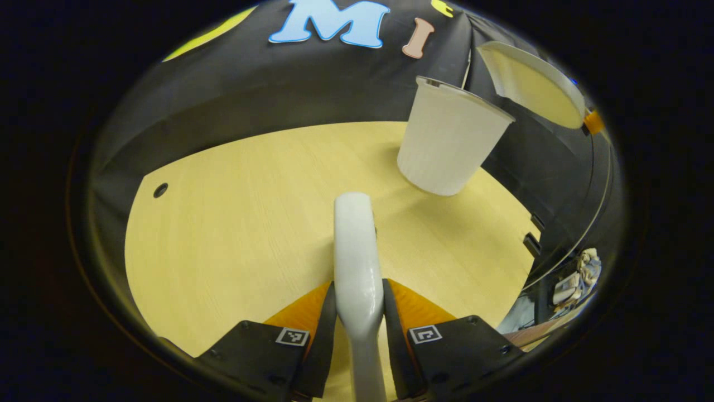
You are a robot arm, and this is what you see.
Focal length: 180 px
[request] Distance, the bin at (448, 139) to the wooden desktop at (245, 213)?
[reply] 0.432 meters
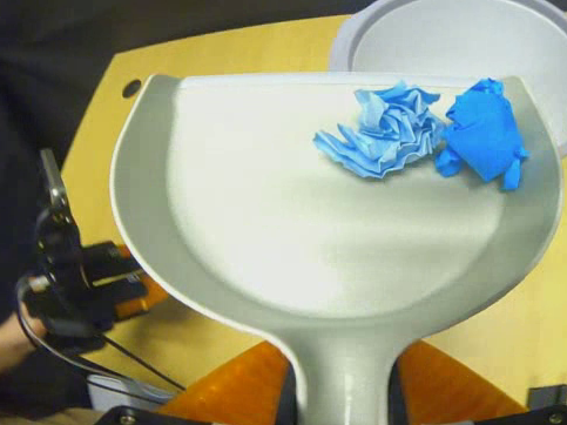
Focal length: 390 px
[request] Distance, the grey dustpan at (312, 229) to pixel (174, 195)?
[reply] 0.067 meters
